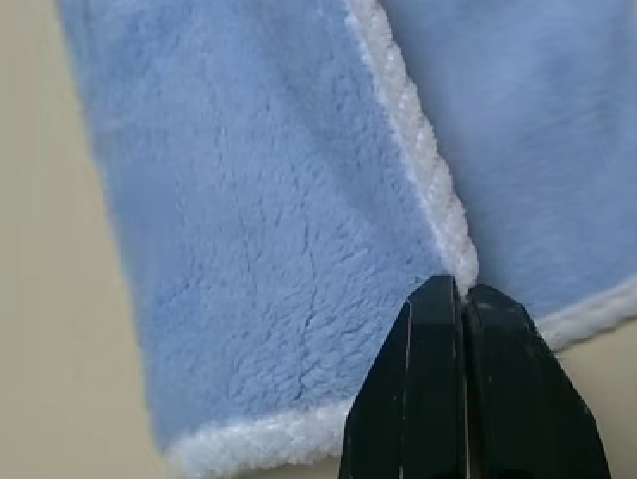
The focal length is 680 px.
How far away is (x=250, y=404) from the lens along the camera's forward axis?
0.447 ft

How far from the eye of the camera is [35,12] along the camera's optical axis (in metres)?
0.183

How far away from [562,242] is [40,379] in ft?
0.399

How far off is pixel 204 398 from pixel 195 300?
2.1 cm

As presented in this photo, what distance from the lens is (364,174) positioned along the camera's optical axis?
0.482 ft

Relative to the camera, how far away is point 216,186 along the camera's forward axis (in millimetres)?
151

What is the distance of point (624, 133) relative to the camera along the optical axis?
0.530 feet

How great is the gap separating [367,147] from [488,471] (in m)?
0.085

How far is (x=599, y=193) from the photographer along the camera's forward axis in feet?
0.508

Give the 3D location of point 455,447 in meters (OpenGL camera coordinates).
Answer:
(0.017, -0.026, -0.082)

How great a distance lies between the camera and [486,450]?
0.264ft

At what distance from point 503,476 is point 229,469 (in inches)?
2.95

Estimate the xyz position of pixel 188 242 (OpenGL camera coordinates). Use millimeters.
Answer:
(-28, -1, -149)

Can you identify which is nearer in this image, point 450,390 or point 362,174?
point 450,390

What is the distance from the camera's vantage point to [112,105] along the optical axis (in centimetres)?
16.3

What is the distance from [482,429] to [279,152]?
3.34 inches

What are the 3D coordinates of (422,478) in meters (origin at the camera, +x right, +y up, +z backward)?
(0.012, -0.028, -0.078)

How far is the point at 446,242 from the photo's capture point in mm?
139

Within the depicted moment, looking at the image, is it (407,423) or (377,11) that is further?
(377,11)

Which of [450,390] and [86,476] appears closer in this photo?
[450,390]

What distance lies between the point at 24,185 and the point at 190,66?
0.051m
